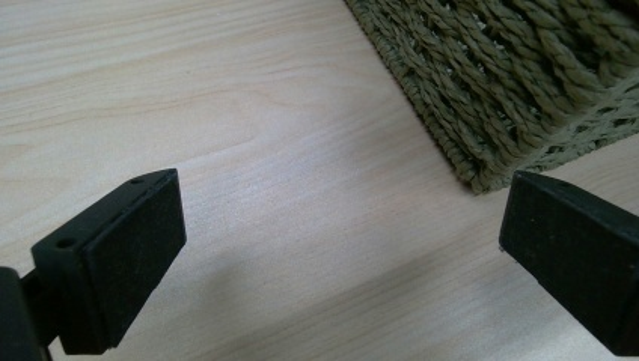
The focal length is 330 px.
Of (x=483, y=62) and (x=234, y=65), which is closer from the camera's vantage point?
(x=483, y=62)

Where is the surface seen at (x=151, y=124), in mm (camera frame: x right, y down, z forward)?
(-70, -24, 137)

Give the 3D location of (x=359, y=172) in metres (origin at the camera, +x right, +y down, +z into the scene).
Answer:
(0.017, -0.003, 0.135)

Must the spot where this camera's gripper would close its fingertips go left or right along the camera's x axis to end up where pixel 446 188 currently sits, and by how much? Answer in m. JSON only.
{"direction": "right", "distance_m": 0.043}

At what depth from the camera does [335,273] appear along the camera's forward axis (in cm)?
11.7

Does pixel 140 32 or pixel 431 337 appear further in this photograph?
pixel 140 32

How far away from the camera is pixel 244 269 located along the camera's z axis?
4.51 inches

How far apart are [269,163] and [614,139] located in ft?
0.488

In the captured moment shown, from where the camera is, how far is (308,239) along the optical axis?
121 millimetres

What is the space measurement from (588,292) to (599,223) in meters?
0.015

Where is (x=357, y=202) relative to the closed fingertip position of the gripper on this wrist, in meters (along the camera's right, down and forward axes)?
(0.005, 0.002, 0.017)

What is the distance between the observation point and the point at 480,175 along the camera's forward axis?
12.5cm

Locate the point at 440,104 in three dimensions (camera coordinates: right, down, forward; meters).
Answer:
(0.050, -0.030, 0.131)

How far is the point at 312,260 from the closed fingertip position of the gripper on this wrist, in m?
0.026

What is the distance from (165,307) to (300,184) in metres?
0.064

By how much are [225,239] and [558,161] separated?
0.136 metres

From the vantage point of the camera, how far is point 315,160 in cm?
13.6

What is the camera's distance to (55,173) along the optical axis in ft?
0.408

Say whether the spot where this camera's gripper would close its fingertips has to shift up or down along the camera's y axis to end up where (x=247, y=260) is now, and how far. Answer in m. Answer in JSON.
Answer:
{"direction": "down", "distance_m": 0.022}

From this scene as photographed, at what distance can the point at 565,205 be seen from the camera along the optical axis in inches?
2.76

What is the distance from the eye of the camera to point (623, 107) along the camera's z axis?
0.107 meters

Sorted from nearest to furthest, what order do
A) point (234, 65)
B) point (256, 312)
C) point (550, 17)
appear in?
point (550, 17) < point (256, 312) < point (234, 65)

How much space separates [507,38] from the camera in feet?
0.316

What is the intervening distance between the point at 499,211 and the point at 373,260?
0.058 meters

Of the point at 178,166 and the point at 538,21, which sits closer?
the point at 538,21

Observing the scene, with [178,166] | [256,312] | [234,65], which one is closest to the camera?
[256,312]

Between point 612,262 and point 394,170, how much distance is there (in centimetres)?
8.1
